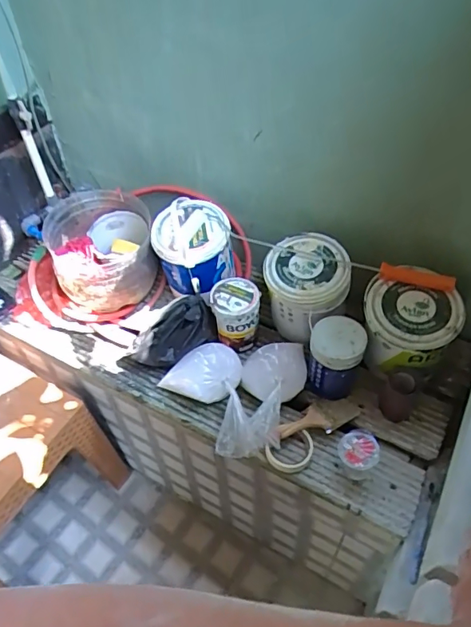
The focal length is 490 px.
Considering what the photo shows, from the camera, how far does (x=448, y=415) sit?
1029mm

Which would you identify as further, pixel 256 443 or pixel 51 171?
pixel 51 171

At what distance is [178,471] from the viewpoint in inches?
51.65

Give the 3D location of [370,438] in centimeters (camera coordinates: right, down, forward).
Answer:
(25.0, 23.1, 90.0)

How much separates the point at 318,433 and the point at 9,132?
0.960m

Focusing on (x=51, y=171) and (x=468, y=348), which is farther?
(x=51, y=171)

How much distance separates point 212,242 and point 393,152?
0.554 metres

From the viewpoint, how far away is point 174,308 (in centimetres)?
107.2

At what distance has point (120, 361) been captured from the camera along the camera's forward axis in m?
1.131

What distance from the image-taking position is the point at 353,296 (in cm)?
104.8

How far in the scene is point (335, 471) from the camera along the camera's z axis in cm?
97.1

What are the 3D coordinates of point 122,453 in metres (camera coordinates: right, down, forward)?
(-0.338, 0.419, 1.455)

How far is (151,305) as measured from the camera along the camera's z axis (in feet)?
4.217

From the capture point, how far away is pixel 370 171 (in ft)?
4.270

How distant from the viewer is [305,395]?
1.075 m

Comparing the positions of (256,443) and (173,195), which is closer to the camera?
(256,443)

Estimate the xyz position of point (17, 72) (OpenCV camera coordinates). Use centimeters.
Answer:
(-51.6, -56.9, 114.9)

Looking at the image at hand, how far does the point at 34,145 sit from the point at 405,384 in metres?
1.037

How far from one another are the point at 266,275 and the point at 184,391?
1.021 ft

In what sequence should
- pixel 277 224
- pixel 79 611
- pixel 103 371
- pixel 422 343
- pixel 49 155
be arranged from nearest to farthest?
pixel 79 611 < pixel 422 343 < pixel 103 371 < pixel 49 155 < pixel 277 224

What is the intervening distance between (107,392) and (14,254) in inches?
19.69

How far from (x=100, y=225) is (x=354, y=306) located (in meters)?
0.637

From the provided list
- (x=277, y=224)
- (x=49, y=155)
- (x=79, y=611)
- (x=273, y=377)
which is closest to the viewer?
(x=79, y=611)
